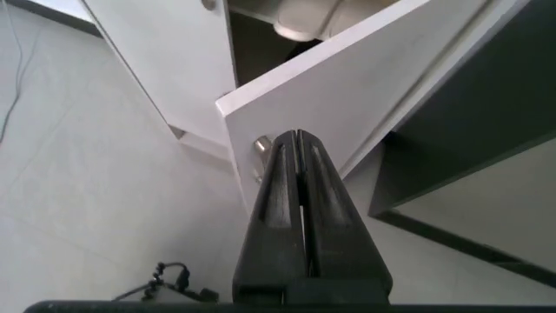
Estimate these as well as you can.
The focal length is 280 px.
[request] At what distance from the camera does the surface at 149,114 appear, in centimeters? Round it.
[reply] 93 cm
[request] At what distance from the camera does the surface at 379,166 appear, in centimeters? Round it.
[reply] 98 cm
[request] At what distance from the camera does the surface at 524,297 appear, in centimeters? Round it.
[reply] 81 cm
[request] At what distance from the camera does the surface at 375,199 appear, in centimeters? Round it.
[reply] 91 cm
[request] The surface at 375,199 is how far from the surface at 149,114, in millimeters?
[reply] 784 mm
